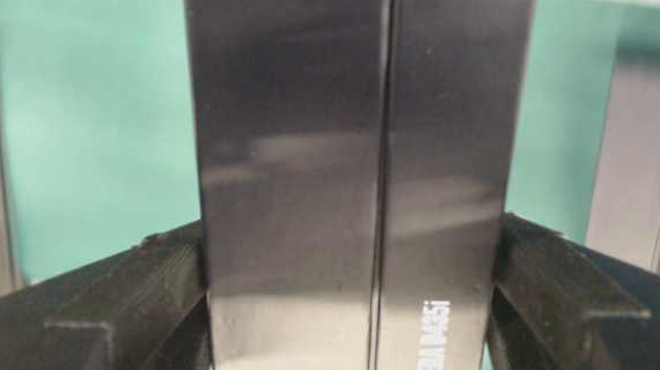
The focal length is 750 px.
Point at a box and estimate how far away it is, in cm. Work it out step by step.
Pixel: (360, 194)
Opposite edges: (200, 182), (506, 182)
Apparent size = 506 − 200 = 306 px
Physical size ≈ 4.8 cm
Distance from the camera = focal length × physical size ÷ apparent size = 750 × 4.8 ÷ 306 = 11.8 cm
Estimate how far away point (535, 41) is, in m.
0.407
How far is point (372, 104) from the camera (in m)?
0.111
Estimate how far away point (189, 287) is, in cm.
13.0
